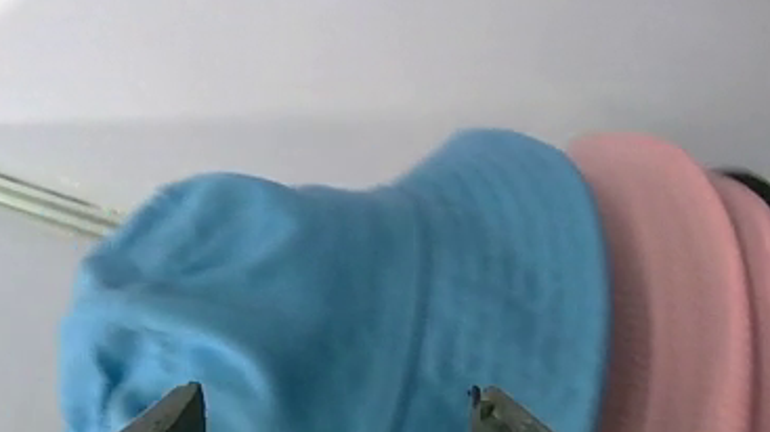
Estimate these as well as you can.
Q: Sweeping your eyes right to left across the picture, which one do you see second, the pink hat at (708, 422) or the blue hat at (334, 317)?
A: the blue hat
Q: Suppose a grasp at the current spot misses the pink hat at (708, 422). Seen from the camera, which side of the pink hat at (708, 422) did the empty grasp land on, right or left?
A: left
